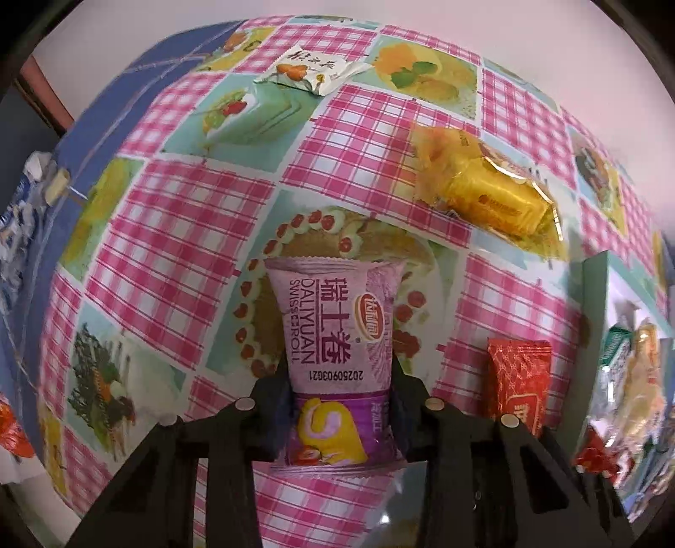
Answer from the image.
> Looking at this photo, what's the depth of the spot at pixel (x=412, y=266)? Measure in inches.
5.3 in
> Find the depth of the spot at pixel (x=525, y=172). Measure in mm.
96 mm
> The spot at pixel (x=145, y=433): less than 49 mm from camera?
no
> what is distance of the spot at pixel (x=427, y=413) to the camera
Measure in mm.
73 mm
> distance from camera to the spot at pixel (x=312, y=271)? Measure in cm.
9.4 cm
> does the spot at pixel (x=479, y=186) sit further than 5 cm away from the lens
yes
